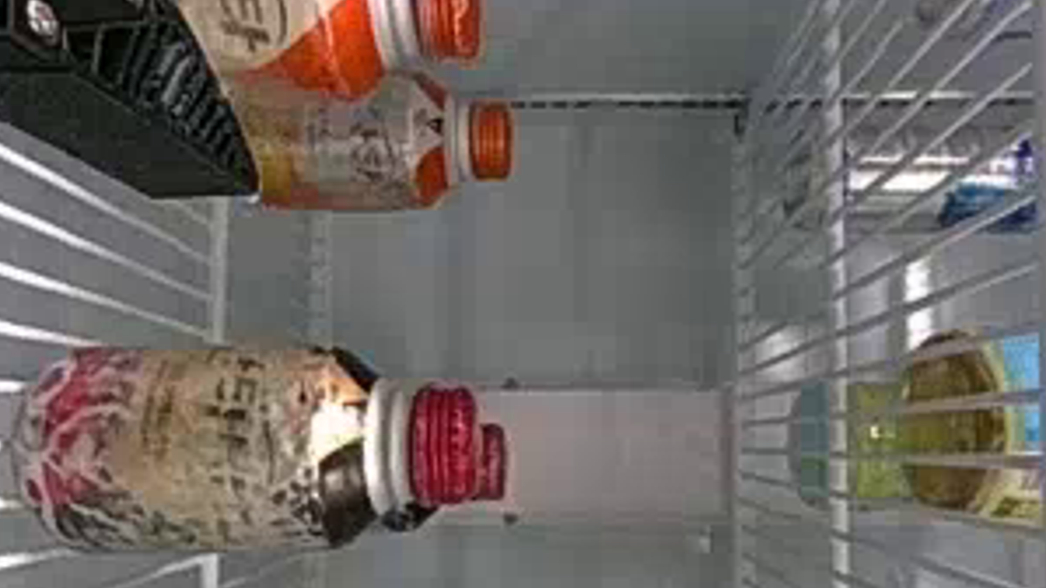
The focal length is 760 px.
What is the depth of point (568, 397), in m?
0.514
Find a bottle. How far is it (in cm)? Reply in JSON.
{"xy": [204, 449], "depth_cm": 21.3}
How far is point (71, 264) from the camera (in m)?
0.277
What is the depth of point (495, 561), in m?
0.525
